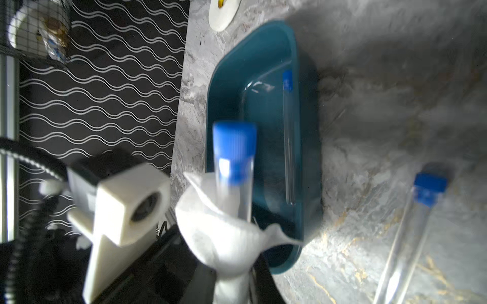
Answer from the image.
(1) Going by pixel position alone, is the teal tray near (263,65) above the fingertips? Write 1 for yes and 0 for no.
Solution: 1
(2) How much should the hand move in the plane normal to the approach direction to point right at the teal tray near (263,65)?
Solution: right by 0.037 meters, up by 0.078 meters
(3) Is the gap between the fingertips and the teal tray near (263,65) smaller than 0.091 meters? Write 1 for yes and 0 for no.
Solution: 0
